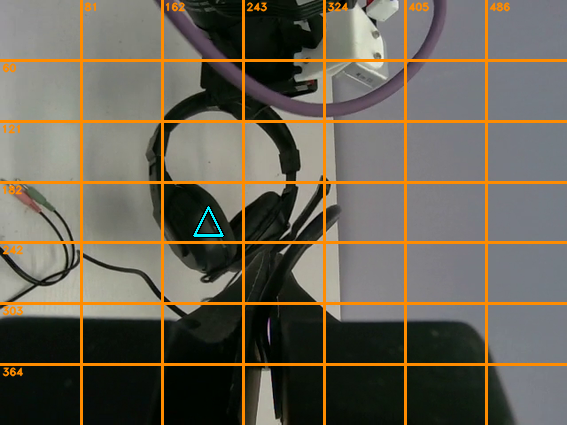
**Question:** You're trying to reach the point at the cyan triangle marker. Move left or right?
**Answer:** left

